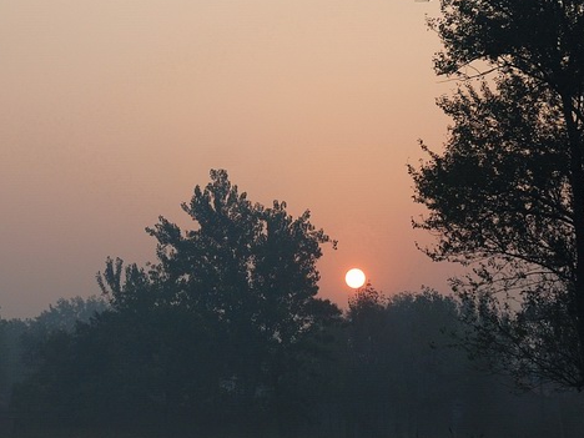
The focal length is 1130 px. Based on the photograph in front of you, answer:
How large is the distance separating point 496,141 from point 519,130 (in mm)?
821

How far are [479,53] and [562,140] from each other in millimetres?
3800

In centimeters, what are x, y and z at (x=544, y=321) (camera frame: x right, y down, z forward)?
(824, 332, 3744)

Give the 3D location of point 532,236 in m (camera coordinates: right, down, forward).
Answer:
(7.78, 0.55, 37.01)

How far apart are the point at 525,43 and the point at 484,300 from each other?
28.2ft

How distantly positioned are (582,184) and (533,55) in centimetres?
429

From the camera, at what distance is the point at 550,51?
3493cm

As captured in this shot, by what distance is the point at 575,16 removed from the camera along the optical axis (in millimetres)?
35019

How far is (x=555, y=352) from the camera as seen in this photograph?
123 ft

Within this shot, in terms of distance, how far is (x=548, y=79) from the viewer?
35223 mm

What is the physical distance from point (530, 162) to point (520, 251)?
10.5 ft

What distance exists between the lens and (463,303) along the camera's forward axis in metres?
38.2

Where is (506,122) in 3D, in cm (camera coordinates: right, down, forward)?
(686, -309, 3639)

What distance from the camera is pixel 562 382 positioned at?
37.5 m

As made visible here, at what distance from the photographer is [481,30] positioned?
35528mm

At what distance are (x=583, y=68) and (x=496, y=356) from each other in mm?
9921

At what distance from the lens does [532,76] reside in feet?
117

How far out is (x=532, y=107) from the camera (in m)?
36.2
